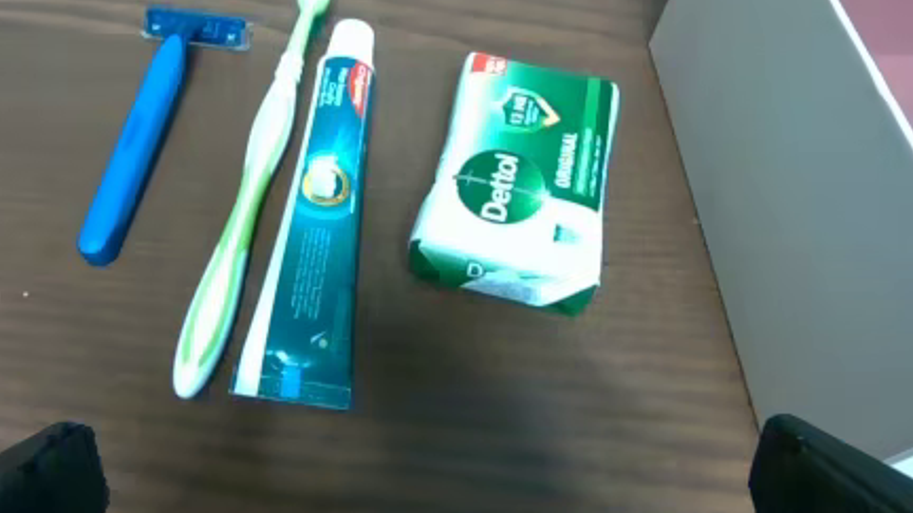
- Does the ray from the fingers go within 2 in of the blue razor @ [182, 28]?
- No.
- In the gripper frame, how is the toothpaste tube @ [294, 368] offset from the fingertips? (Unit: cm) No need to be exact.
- Left: 3 cm, then down: 5 cm, then forward: 9 cm.
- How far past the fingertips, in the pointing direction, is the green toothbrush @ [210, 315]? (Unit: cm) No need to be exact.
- 10 cm.
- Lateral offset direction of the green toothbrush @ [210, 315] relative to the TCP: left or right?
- Left.
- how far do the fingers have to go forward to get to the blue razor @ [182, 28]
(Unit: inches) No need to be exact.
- 8 in.
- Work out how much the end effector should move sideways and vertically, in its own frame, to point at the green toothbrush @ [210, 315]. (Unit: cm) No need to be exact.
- Left: 6 cm, then down: 5 cm.
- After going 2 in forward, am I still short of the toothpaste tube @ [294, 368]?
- Yes.
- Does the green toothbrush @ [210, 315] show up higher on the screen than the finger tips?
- Yes.
